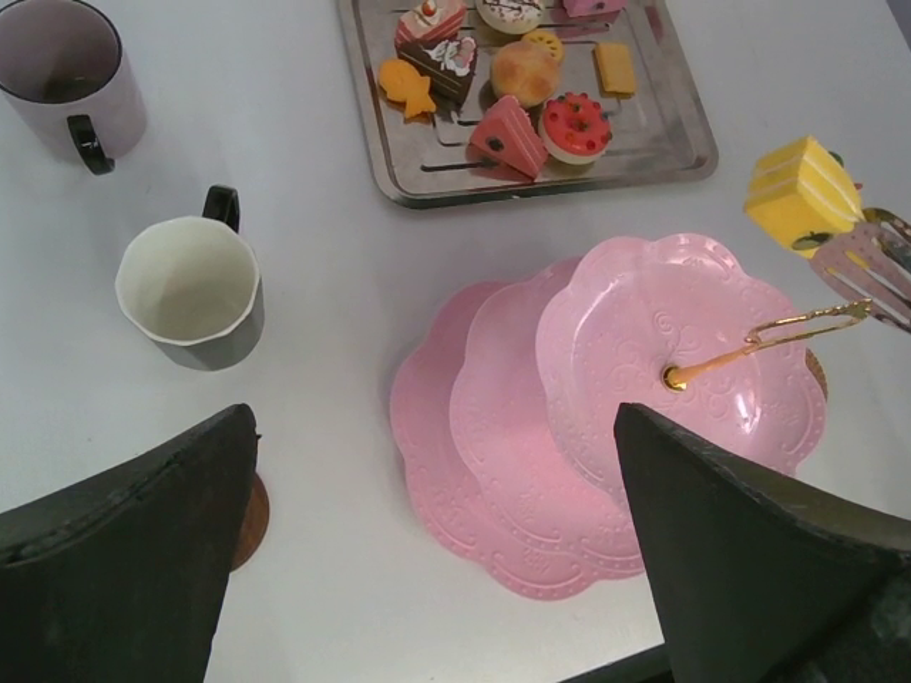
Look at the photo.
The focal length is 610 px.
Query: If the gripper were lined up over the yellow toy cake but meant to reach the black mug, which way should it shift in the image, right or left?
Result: left
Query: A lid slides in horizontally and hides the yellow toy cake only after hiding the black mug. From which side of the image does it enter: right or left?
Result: left
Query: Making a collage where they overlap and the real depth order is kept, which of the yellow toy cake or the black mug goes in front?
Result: the yellow toy cake
